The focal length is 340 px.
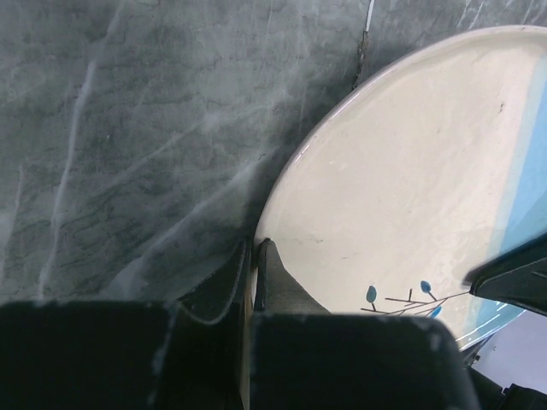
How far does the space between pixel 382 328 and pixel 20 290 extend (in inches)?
4.47

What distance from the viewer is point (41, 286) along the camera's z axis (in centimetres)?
10.6

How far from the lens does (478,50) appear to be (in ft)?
0.432

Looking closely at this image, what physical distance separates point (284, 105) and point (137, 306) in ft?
0.401

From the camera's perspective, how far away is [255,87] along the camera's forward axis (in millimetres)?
131

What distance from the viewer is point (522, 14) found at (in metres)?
0.260

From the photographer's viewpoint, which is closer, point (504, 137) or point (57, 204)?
point (57, 204)

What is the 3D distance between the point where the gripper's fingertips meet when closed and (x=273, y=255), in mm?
30

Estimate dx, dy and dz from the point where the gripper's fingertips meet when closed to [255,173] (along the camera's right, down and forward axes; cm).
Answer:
(-0.2, -3.2, -0.4)

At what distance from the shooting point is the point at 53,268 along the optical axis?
0.106m

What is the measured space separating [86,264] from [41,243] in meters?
0.016

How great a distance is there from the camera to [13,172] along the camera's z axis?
0.091 m

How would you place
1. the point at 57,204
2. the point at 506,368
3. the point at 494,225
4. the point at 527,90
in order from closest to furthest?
1. the point at 57,204
2. the point at 527,90
3. the point at 494,225
4. the point at 506,368

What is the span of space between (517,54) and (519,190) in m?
0.075

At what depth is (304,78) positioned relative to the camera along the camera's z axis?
0.474 feet

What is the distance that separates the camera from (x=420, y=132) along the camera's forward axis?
0.144 metres

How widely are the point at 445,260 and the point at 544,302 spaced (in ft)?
0.253

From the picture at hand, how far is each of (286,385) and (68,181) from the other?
0.098m

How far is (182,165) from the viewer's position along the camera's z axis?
0.401 feet

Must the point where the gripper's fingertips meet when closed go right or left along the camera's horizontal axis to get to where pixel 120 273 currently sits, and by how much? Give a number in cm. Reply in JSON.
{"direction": "left", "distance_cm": 5.0}

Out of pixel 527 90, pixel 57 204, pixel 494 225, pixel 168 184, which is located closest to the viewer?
pixel 57 204

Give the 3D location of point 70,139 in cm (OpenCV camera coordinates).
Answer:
(-5.9, -2.0, 9.7)

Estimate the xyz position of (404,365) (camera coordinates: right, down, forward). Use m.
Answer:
(0.012, 0.014, 0.030)

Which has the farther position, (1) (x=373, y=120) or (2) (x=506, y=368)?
(2) (x=506, y=368)

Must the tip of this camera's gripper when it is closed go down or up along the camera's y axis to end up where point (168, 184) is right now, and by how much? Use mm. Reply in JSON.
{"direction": "up", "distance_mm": 26}

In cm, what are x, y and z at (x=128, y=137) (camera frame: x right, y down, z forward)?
(-4.6, -2.2, 10.7)

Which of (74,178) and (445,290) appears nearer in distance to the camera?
(74,178)
